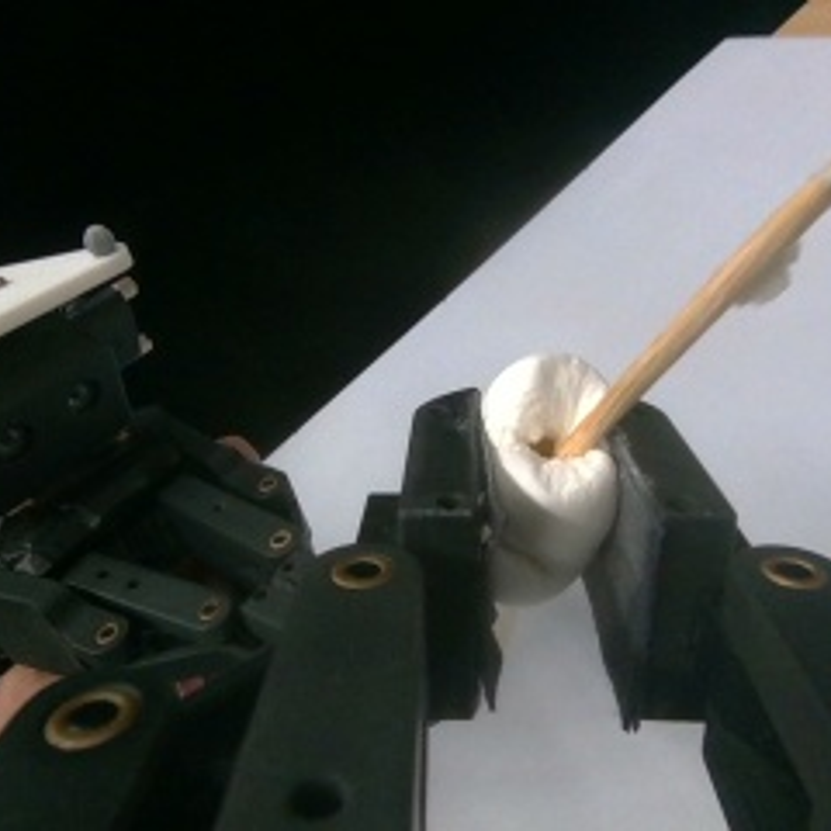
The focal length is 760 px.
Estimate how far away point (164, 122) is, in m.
0.818
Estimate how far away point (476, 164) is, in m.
0.921
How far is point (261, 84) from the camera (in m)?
0.825
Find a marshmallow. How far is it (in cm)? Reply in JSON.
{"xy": [555, 493], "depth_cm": 9.0}
